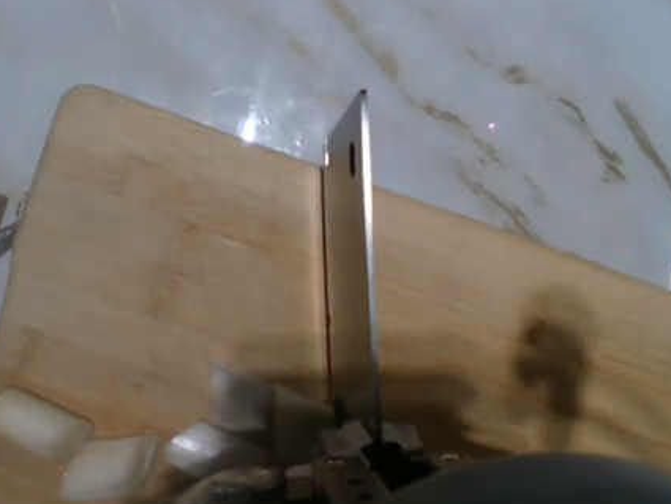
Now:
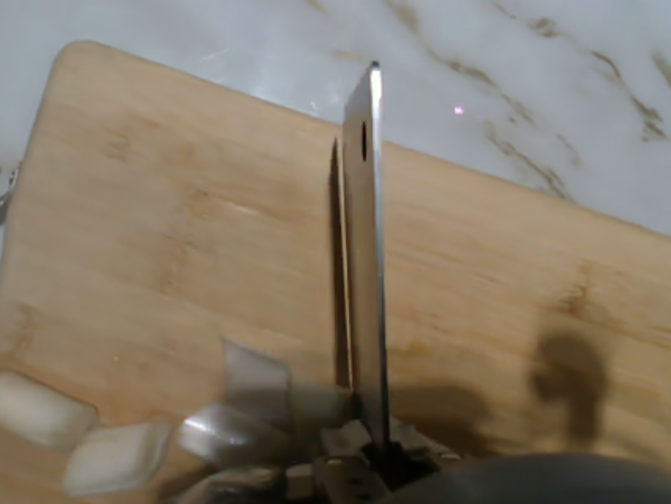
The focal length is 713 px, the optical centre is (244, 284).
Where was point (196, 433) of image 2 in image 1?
[183, 447]
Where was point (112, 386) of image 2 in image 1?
[108, 402]
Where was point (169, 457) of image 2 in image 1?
[157, 468]
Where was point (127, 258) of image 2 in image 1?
[122, 285]
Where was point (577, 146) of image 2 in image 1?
[541, 186]
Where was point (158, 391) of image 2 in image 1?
[149, 407]
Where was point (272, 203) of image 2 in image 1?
[256, 236]
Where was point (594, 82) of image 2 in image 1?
[559, 127]
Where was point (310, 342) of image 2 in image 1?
[290, 364]
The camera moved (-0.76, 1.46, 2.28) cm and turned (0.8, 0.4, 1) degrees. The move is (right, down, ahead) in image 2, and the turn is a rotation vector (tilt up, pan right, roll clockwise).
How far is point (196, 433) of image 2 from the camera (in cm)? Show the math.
In image 1: (183, 447)
Lens distortion: small
Without the rotation = (183, 447) rotated by (-0.8, -0.4, -1) degrees = (181, 459)
Disparity in y = 459 - 433 = 26 px
Pixels from centre = 459 - 284 = 175 px
Depth = (focal length · move down - pixels from centre · move ahead) / disparity = (713 · 1.46 - 175 · 2.28) / 26 = (1040.98 - 399) / 26 = 641.98 / 26 = 24.7 cm
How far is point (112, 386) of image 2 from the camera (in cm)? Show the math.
In image 1: (108, 402)
Lens distortion: small
Without the rotation = (108, 402) rotated by (-0.8, -0.4, -1) degrees = (105, 415)
Disparity in y = 415 - 386 = 29 px
Pixels from centre = 415 - 284 = 131 px
Depth = (focal length · move down - pixels from centre · move ahead) / disparity = (713 · 1.46 - 131 · 2.28) / 29 = (1040.98 - 298.68) / 29 = 742.3 / 29 = 25.6 cm
